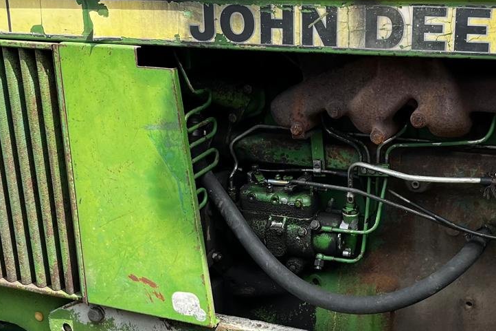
The 3D distance between the rusty exhaust manifold at pixel x=422, y=91 and the green side panel at pixel x=133, y=185 comes to 1.9 ft.
Taking its longest dimension, the green side panel at pixel x=133, y=185 measures about 1.7 ft.
The true width of the green side panel at pixel x=133, y=185 is 0.7 ft.
